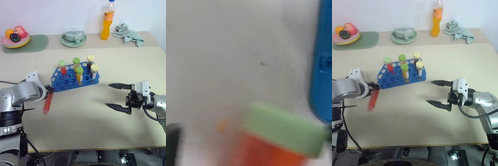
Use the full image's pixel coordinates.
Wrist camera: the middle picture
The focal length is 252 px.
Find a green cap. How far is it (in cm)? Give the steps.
Location: (283, 129)
Endpoints: (246, 113), (322, 145)
Size in pixels = √((322 - 246)² + (145 - 113)²) = 82 px
Real size ≈ 3.5 cm
Distance = focal length · real size / size in pixels = 252 · 3.5 / 82 = 10.8 cm
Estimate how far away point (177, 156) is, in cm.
10.0
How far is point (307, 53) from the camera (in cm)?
12.2
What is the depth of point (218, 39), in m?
0.113
